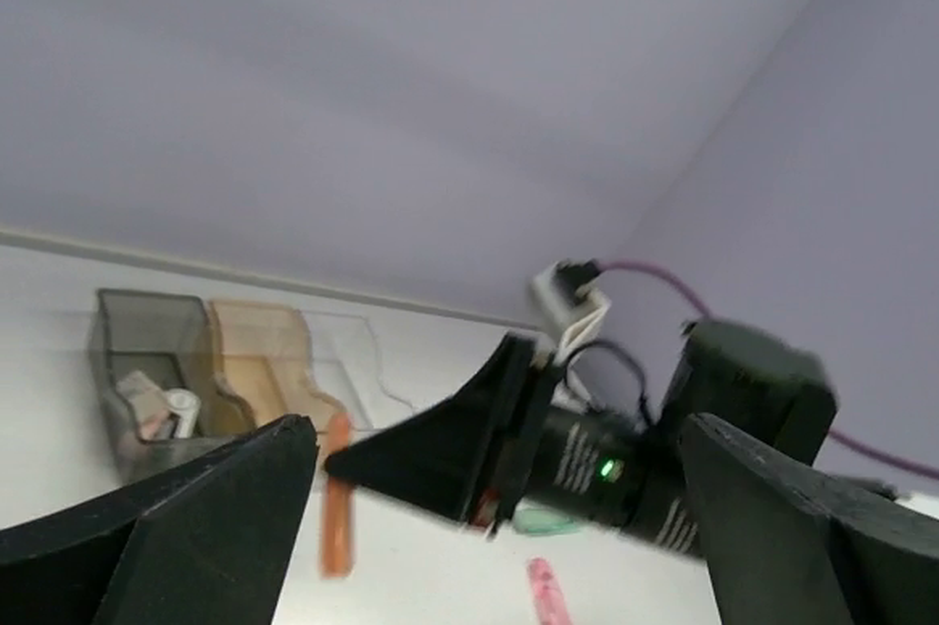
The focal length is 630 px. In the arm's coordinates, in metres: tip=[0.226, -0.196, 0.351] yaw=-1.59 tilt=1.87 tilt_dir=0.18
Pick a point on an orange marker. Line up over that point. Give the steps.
Orange marker: at (339, 533)
Where the gripper would land: below the image
Gap right in the image ≈ 0.005 m
Gap up in the image ≈ 0.105 m
Image right, in the arm's axes = (cos(yaw), sin(yaw)) = (cos(-1.59), sin(-1.59)) = (-0.019, -1.000)
Image up, in the arm's axes = (-sin(yaw), cos(yaw)) = (1.000, -0.019)
Move = gap right × image right + gap up × image up = 0.005 × (-0.019, -1.000) + 0.105 × (1.000, -0.019) = (0.105, -0.007) m
Goal = tip + move = (0.226, -0.196) + (0.105, -0.007) = (0.331, -0.203) m
Distance to move = √(0.105² + (-0.007)²) = 0.105 m
Lined up already (within 0.02 m)? 0.105 ≥ 0.02, so no
